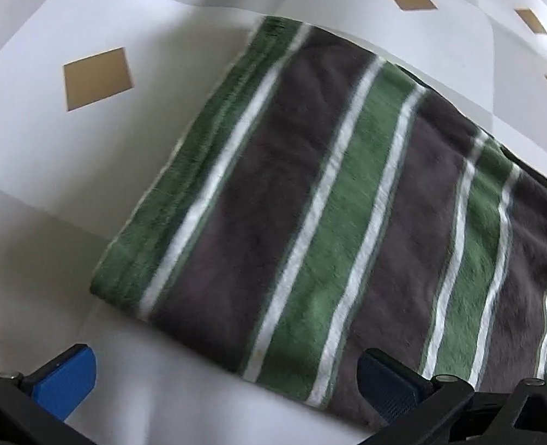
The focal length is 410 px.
<question>In this picture, how far from the camera is pixel 251,118 (cm)? Round it.</question>
<answer>20 cm from the camera.</answer>
<question>Is pixel 274,54 in front of pixel 448,16, as seen from the camera? Yes or no?</question>
<answer>yes</answer>
<question>Pixel 401,359 or pixel 155,105: which one is nearer the camera?</question>
<answer>Pixel 401,359 is closer to the camera.</answer>
<question>Is pixel 481,302 more than 9 cm from where the picture was taken? Yes or no?</question>
<answer>yes</answer>
<question>What's the distance from my viewpoint to pixel 331,262 (cm)? Round it.</question>
<answer>The depth is 18 cm.</answer>
